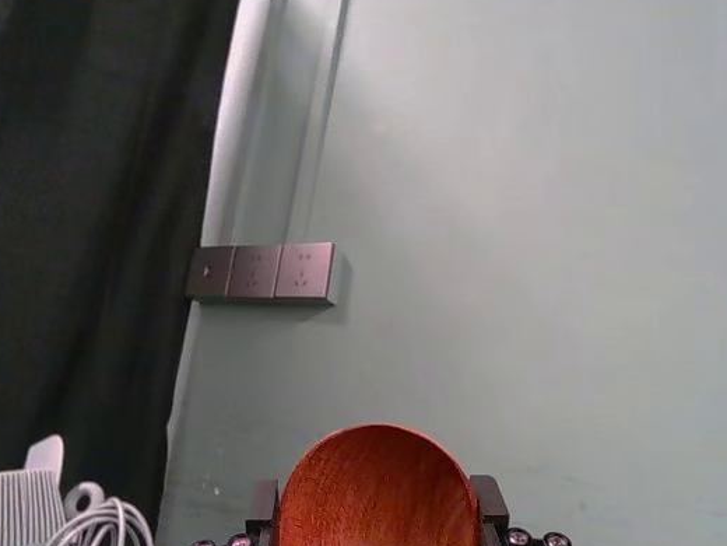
### Could you estimate how much farther point x=278, y=58 is from the camera than point x=122, y=65? [millimeters]
The offset in depth of point x=278, y=58 relative to point x=122, y=65 is 163 millimeters.

### Has point x=508, y=128 got more than 460 millimeters of space between it and the camera?
yes

### Tell me how far into the scene point x=446, y=0 sits, measured from the camera. [millimeters]
Seen from the camera, point x=446, y=0 lies at a depth of 918 millimeters.

